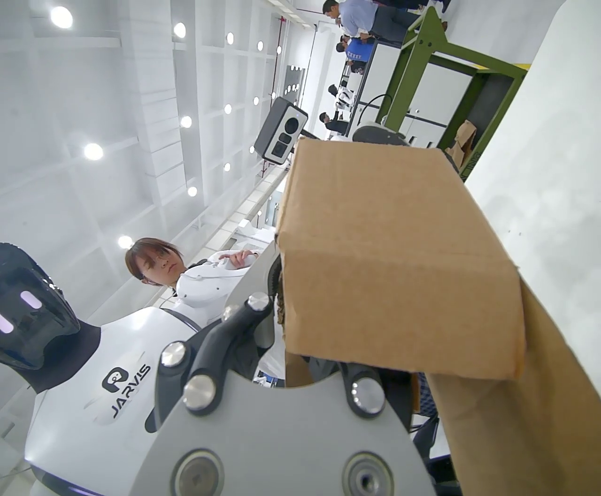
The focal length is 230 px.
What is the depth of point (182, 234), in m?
4.875
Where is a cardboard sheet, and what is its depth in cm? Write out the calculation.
Position in the image: (397, 274)
Edge pixels: (280, 248), (515, 269)
Span in the image = √((515 - 280)² + (269 - 248)²) = 236 px
Physical span ≈ 7.1 cm
Depth = focal length · physical span / span in the image = 230 · 7.1 / 236 = 6.9 cm
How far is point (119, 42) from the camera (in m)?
2.850
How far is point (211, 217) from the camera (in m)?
5.552
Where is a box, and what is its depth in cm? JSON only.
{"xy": [460, 150], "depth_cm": 74.5}
